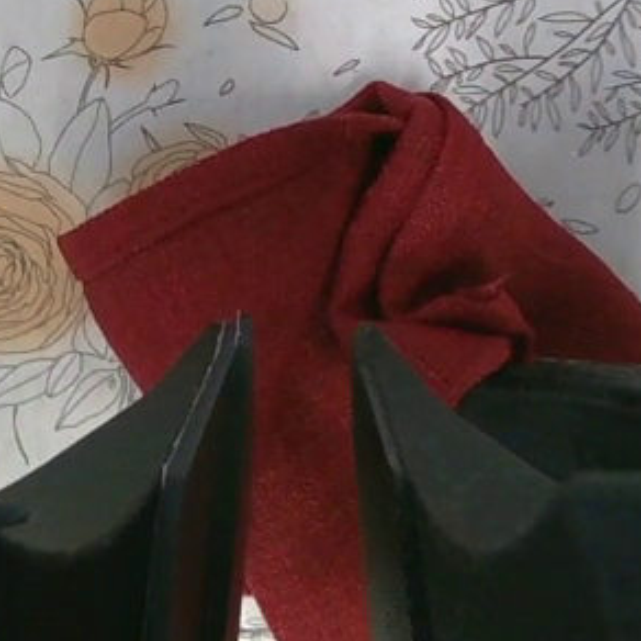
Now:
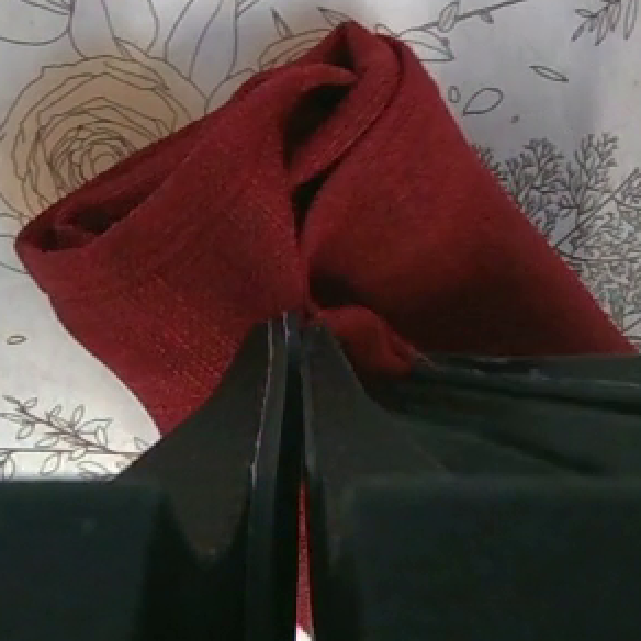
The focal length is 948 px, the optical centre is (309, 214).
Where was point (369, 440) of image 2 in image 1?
on the gripper
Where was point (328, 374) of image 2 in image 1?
on the gripper
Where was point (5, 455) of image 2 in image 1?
out of view
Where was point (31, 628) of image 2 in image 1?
on the gripper
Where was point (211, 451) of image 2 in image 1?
on the gripper
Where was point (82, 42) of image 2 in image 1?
out of view
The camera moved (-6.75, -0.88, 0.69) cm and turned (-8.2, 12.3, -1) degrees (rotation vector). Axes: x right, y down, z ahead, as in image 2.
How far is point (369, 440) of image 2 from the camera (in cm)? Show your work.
In image 1: it moves with the camera, so can't triangulate
Estimated depth: about 9.4 cm
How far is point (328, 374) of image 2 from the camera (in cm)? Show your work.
In image 1: it moves with the camera, so can't triangulate
Estimated depth: about 11.6 cm
